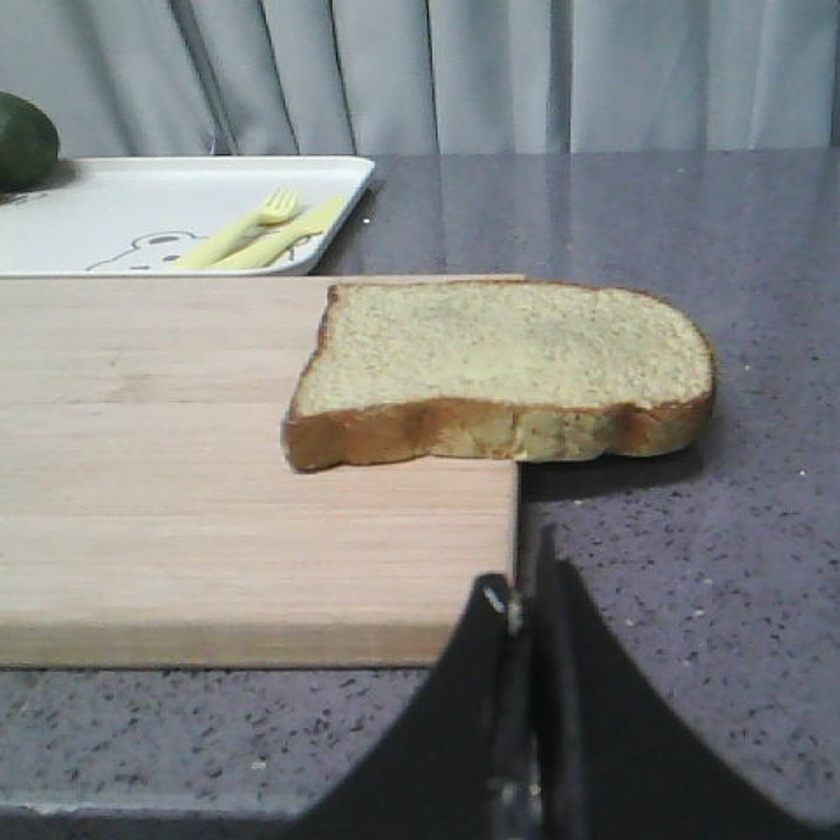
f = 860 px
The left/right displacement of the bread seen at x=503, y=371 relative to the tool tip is 0.007 m left.
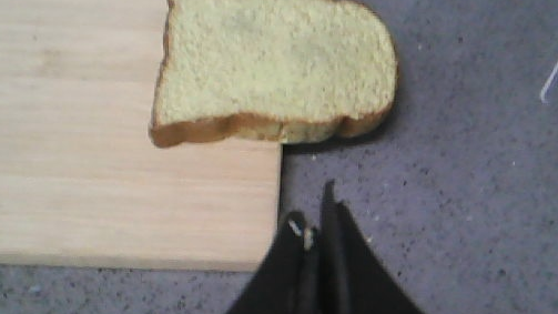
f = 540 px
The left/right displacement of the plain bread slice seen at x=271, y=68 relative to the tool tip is 0.026 m left.
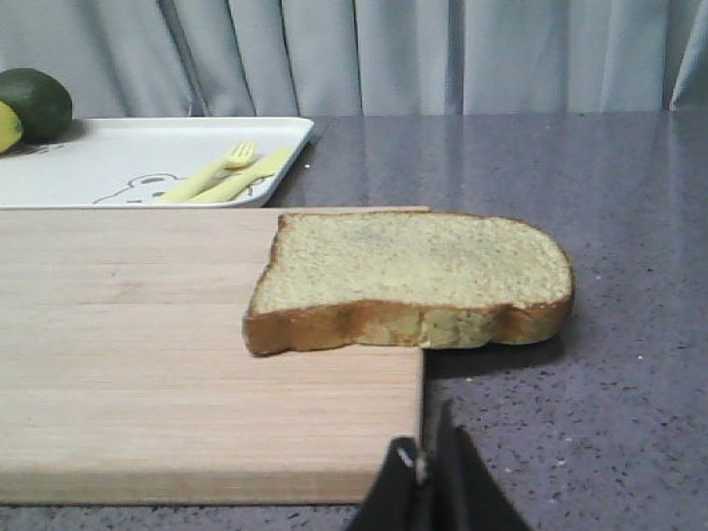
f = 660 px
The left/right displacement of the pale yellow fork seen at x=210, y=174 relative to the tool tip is 0.165 m left.
